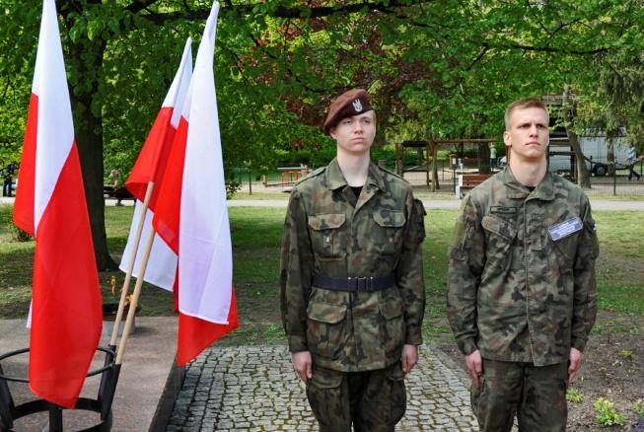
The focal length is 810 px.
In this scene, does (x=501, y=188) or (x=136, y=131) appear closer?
(x=501, y=188)

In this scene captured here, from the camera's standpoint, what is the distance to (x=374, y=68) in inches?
769

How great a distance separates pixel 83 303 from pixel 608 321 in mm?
6731

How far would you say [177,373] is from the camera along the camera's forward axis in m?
6.00

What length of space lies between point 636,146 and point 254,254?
25919mm

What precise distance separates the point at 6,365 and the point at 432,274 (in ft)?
25.6

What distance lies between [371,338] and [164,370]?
2.32 meters

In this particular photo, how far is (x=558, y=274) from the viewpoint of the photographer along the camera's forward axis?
375 cm

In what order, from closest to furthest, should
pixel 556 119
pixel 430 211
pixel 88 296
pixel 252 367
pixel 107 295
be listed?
1. pixel 88 296
2. pixel 252 367
3. pixel 107 295
4. pixel 430 211
5. pixel 556 119

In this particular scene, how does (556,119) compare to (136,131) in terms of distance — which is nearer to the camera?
(136,131)

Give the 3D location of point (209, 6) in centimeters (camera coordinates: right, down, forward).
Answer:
(-168, -314, 1209)

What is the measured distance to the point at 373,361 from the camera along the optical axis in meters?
3.69

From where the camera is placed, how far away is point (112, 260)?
1295 centimetres

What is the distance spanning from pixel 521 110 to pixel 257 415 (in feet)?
10.2

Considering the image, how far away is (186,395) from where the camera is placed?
6.26 m

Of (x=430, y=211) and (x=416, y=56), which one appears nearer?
(x=416, y=56)

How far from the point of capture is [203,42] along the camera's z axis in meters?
3.88

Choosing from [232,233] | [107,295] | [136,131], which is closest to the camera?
[107,295]

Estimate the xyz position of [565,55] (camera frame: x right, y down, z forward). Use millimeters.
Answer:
(3703, -2436, 12281)

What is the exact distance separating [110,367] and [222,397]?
2442 millimetres

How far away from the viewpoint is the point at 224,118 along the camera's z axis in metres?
13.3

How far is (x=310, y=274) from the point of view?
3.84m

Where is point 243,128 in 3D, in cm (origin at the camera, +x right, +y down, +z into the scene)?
(-132, -146, 1355)
